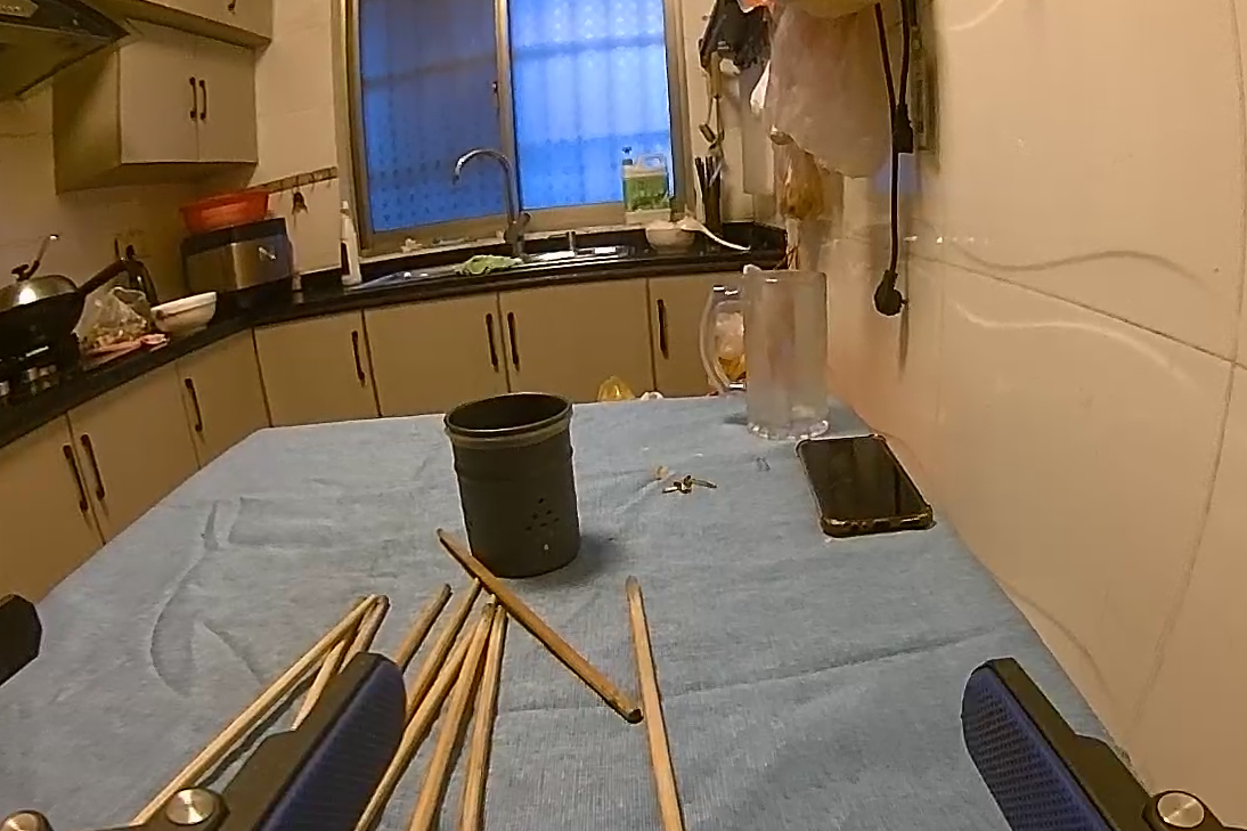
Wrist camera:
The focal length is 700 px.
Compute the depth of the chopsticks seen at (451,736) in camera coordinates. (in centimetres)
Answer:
about 29.0 centimetres
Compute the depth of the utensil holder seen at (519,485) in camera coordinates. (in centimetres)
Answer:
about 41.2 centimetres
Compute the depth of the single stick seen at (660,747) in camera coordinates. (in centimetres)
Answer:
about 27.9 centimetres
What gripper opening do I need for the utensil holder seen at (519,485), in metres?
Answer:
about 0.073 metres
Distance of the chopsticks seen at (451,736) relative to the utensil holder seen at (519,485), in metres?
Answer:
about 0.165 metres
